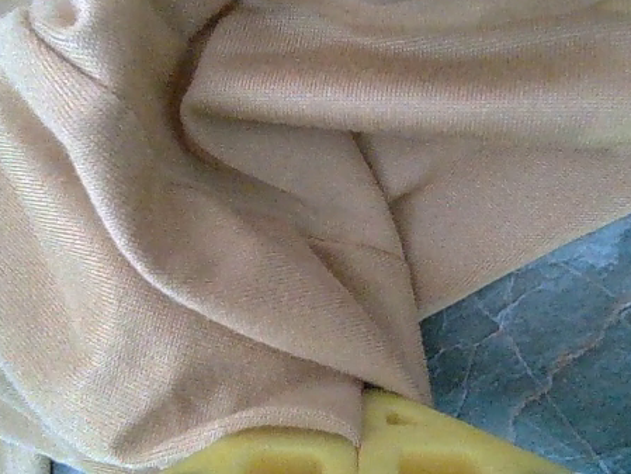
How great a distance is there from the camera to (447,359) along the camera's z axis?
10.7 centimetres

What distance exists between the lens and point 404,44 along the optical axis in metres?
0.08

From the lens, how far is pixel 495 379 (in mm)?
102

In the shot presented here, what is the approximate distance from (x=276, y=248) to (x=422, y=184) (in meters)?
0.03

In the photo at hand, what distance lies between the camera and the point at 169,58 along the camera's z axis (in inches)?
3.63

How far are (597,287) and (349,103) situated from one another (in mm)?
51

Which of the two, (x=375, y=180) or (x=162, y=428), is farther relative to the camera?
(x=375, y=180)

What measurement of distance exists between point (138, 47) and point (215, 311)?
4.2 cm

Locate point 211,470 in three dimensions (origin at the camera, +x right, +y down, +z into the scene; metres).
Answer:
(-0.012, 0.028, 0.068)

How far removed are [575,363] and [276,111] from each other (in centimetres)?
6.7

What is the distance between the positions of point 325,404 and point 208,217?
32 mm

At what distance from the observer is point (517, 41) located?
0.258 ft

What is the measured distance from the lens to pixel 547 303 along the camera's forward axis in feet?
0.31

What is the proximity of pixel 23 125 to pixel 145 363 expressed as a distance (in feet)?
0.14

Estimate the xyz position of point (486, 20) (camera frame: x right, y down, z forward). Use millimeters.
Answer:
(26, -32, 79)

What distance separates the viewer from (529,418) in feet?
0.32

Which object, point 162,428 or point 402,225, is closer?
point 162,428

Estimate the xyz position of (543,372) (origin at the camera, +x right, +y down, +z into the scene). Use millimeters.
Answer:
(41, 24, 96)

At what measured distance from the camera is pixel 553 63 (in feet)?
0.25

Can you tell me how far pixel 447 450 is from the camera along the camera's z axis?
6.9cm
